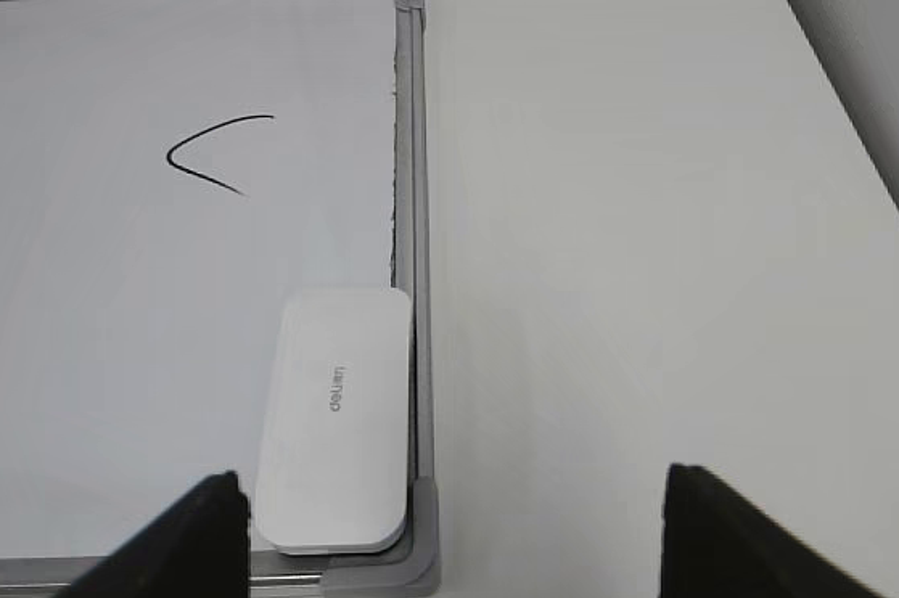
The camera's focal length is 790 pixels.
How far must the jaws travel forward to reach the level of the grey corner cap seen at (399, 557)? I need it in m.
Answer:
0.155
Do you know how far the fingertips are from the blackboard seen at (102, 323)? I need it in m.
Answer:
0.330
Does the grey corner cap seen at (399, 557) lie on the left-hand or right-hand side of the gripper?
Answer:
left
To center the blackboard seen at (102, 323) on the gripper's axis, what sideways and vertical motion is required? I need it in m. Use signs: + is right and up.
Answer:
(-0.170, -0.076)
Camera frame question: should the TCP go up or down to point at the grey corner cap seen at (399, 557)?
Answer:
down
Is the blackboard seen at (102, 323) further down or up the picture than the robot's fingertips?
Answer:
up
